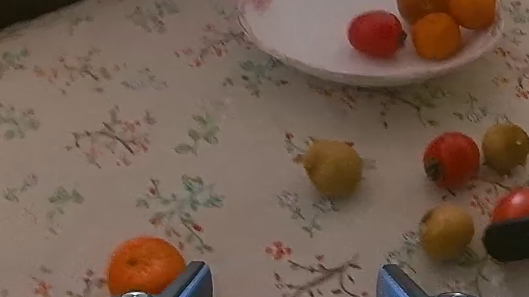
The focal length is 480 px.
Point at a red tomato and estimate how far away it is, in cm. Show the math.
Location: (452, 155)
Edges: (451, 132), (451, 187)
Size in the image = 187 - 132 = 55 px
Physical size ≈ 2.7 cm
Distance from the camera = focal length × physical size / size in the image = 480 × 2.7 / 55 = 23.6 cm
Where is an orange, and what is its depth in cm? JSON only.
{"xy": [473, 3], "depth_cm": 27.1}
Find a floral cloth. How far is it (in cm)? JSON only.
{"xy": [112, 117], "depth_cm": 28.7}
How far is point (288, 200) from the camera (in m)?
0.239
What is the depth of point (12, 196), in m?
0.246
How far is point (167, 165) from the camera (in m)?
0.258
